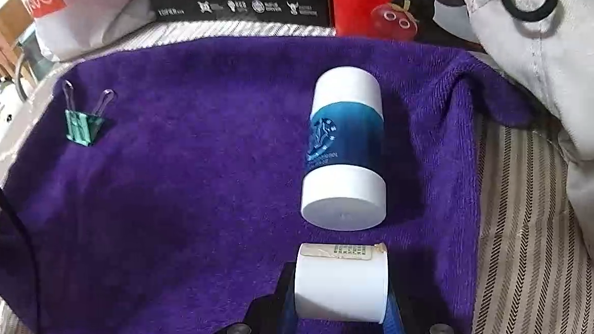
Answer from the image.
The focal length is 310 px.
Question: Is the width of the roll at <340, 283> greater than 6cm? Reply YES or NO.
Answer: NO

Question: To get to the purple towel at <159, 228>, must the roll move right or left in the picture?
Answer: Left

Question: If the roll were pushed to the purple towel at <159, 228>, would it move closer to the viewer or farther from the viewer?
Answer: Farther

